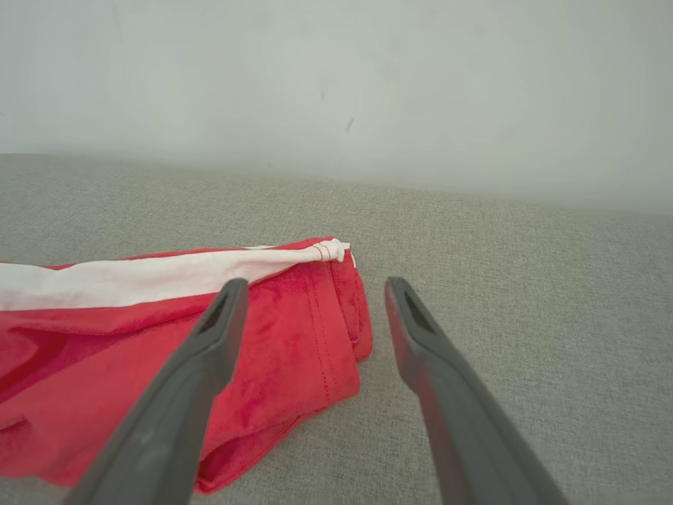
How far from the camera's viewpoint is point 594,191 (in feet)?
1.324

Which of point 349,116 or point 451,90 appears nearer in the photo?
point 451,90

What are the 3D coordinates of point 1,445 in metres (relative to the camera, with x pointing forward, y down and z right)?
(0.152, 0.094, -0.162)

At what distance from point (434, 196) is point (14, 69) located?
1.888ft

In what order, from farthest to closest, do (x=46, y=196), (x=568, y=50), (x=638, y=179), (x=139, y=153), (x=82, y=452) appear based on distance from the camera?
(x=139, y=153), (x=638, y=179), (x=46, y=196), (x=568, y=50), (x=82, y=452)

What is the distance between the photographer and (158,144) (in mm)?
478

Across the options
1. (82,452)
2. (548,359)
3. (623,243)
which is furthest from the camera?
(623,243)

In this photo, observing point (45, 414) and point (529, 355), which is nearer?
point (45, 414)

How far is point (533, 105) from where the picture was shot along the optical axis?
34.8 centimetres

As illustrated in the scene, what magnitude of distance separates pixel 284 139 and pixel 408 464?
1.246ft

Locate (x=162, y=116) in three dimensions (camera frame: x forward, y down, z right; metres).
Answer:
(0.441, -0.181, -0.230)

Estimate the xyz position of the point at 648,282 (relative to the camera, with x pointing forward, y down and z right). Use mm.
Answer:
(245, 21, 224)

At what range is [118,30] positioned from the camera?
367mm

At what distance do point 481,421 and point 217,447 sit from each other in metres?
0.144

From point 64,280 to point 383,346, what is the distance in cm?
19.9

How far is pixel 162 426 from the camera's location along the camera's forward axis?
2.36 inches

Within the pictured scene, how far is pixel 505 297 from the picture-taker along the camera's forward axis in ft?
0.774

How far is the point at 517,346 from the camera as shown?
0.212 metres

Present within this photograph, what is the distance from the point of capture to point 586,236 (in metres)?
0.276

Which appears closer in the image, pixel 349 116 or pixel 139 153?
pixel 349 116

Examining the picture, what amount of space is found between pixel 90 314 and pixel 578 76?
0.443 meters

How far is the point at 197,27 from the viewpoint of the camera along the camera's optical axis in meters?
0.352

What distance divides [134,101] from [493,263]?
1.539ft
